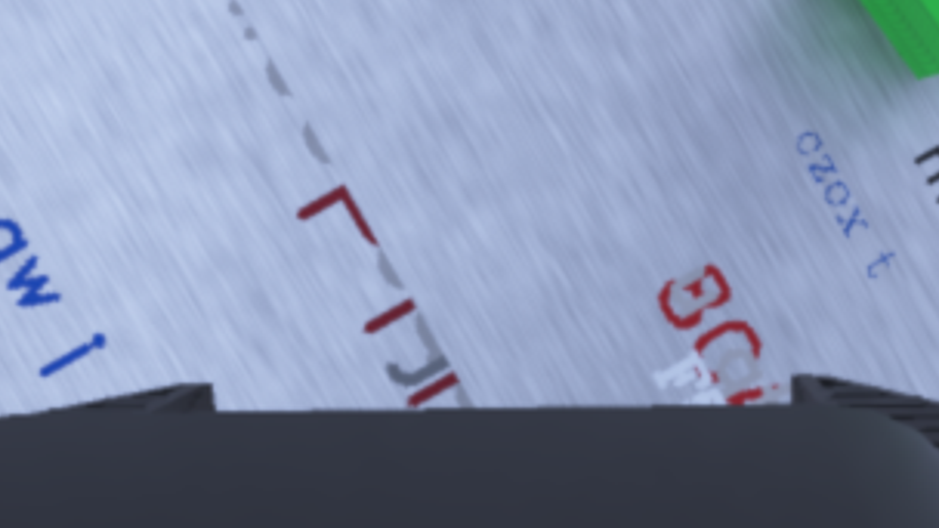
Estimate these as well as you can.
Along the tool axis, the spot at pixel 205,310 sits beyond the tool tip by 0.149 m.
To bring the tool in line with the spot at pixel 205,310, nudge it left.
